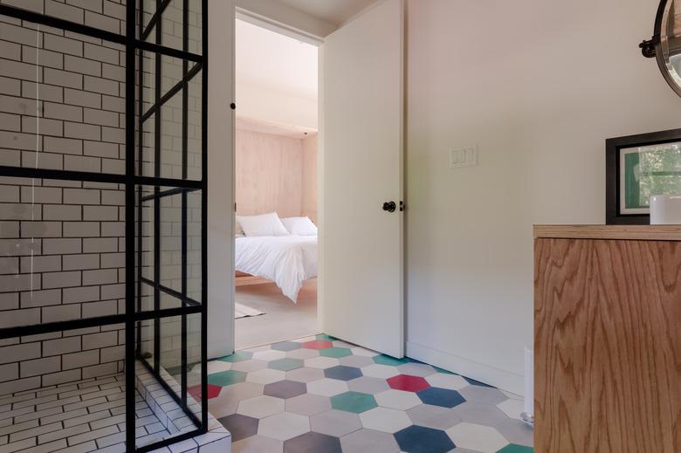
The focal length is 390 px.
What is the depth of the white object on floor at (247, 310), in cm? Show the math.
Endpoints: (234, 312), (264, 312)
Physical size ~ 27.6 cm
Size in pixels = 264 - 234 = 30 px
Depth = focal length * physical size / size in pixels = 390 * 27.6 / 30 = 358.8 cm
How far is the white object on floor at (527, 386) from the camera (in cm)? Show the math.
Endpoints: (526, 347), (526, 424)
Physical size ~ 31.0 cm
Size in pixels = 424 - 347 = 77 px
Depth = focal length * physical size / size in pixels = 390 * 31.0 / 77 = 157.0 cm
